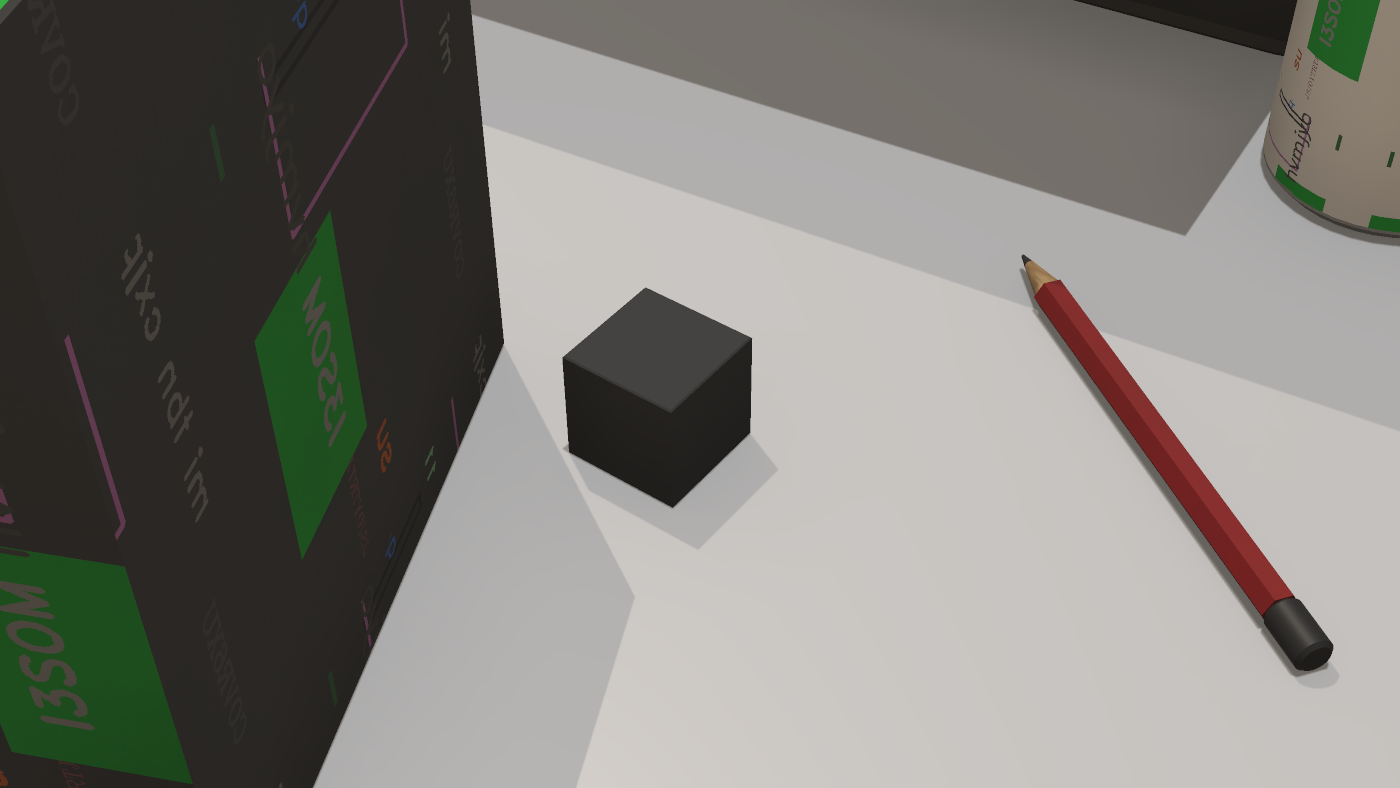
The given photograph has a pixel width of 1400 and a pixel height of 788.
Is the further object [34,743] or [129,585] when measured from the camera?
[34,743]

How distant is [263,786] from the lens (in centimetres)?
36.0

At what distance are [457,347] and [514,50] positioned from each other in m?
0.172

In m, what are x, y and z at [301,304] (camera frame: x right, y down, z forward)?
(-0.072, -0.016, 0.345)

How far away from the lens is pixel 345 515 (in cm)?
38.5

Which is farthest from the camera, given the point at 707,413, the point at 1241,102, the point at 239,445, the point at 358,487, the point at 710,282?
the point at 1241,102

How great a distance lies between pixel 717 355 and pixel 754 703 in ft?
0.270

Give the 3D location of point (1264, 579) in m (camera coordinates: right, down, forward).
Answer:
(0.124, 0.041, 0.418)

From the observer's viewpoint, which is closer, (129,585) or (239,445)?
(129,585)

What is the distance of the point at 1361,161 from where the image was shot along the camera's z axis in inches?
19.83

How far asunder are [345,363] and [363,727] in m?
0.081

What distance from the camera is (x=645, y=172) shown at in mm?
543

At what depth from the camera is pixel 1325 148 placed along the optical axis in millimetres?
509

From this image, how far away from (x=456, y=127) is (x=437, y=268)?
0.032 m

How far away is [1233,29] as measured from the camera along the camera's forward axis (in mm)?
586

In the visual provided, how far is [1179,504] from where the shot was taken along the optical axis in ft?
1.465

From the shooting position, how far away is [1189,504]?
1.438 ft
